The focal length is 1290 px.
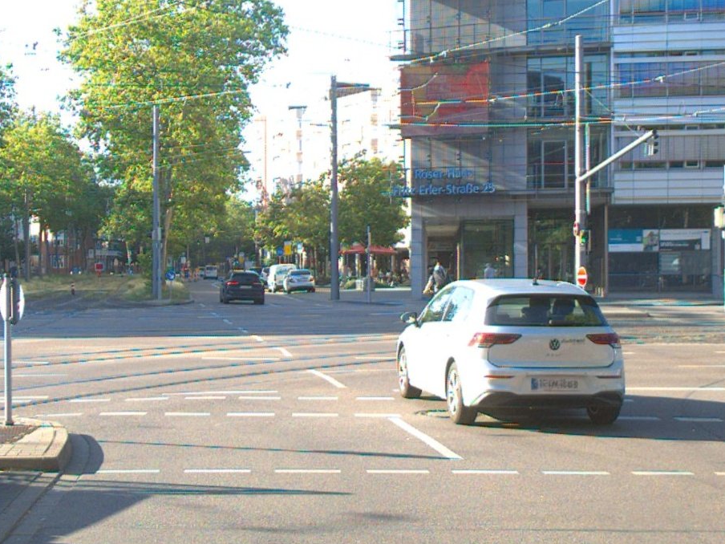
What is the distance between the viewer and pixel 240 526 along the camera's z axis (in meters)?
7.92

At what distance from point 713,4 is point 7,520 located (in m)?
57.6

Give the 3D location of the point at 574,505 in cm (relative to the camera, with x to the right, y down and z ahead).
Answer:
(140, 148, 868)

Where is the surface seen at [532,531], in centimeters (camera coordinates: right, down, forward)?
(102, 148, 783)

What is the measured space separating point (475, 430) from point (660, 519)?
4.57 m

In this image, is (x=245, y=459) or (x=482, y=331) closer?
(x=245, y=459)

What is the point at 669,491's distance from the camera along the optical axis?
30.3 feet

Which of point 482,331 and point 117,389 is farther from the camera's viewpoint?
point 117,389

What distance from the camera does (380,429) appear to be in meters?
12.8

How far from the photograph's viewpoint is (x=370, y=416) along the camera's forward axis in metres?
14.0

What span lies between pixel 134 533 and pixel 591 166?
55.3 m

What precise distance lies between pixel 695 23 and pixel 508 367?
51.6 metres

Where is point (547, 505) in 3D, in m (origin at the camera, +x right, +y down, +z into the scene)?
(1.22, 1.48, 8.68)

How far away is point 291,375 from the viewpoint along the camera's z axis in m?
19.2

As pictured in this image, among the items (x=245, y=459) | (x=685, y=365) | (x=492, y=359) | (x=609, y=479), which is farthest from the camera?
(x=685, y=365)

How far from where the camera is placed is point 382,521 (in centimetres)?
811

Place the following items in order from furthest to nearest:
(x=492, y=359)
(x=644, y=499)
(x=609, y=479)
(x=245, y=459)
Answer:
(x=492, y=359)
(x=245, y=459)
(x=609, y=479)
(x=644, y=499)

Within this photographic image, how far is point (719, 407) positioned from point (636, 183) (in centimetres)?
4696

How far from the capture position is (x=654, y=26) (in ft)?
200

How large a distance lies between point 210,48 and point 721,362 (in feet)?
167

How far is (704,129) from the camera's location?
200ft

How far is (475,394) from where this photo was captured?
42.2 ft

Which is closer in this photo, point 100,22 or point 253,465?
point 253,465
